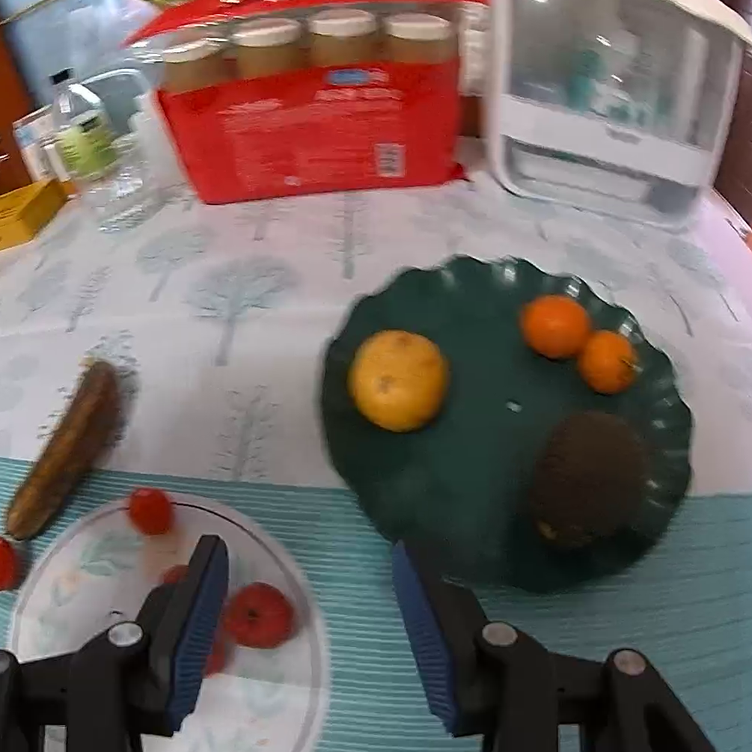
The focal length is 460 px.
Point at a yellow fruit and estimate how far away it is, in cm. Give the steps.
Pixel: (397, 373)
Edge pixels: (382, 427), (413, 333)
Size in pixels = √((413 − 382)² + (427 − 333)²) = 99 px
Real size ≈ 5.3 cm
Depth = focal length × real size / size in pixels = 460 × 5.3 / 99 = 24.6 cm
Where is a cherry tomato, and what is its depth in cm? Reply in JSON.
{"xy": [152, 512], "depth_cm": 24.3}
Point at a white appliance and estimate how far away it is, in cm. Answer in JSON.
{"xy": [630, 103], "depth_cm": 26.4}
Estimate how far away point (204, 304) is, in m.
0.362
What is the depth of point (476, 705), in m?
0.061
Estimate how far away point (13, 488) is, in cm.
28.9
